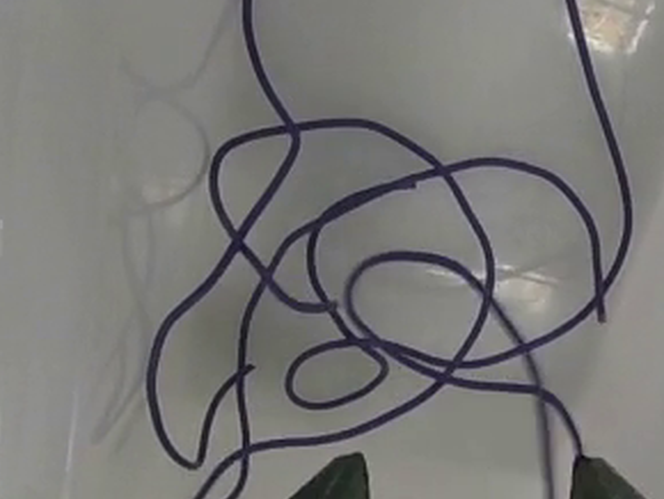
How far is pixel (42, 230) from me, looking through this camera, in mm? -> 222 mm.
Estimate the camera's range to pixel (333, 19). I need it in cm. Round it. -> 19 cm.
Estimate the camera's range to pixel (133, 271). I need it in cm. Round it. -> 22 cm.
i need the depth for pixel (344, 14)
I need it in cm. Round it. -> 19 cm.
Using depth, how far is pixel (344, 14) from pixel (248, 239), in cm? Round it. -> 5 cm.
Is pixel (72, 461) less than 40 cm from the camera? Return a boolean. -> True
